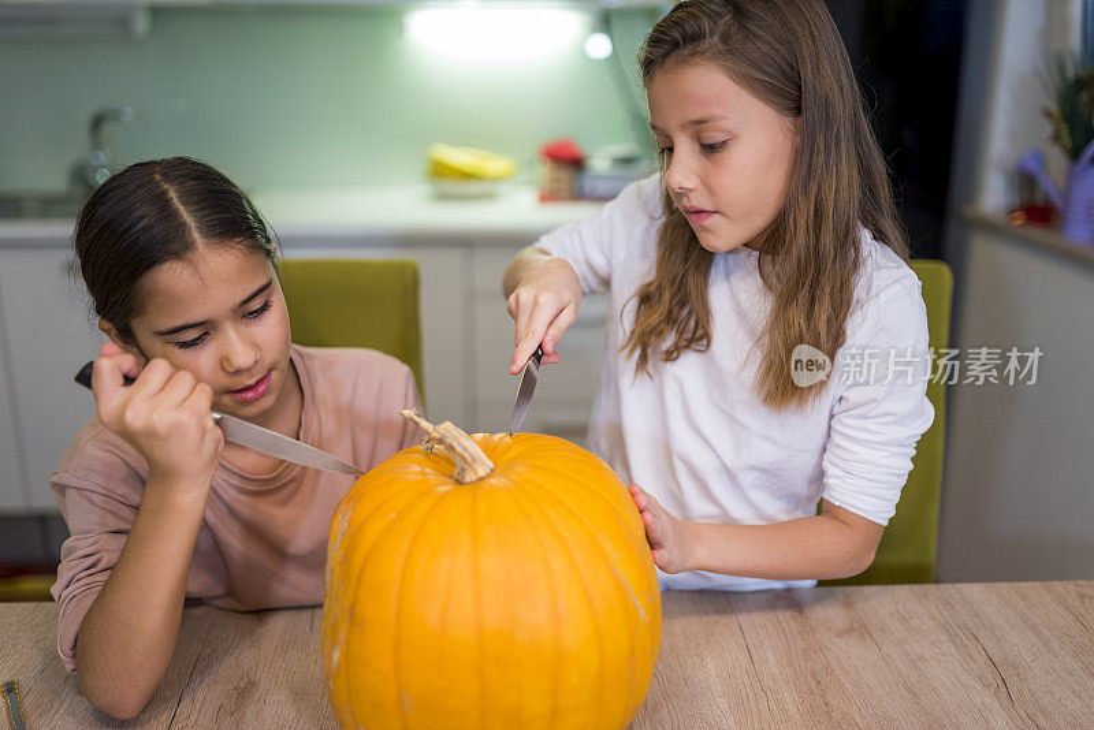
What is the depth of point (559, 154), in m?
2.436
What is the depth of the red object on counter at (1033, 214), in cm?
195.7
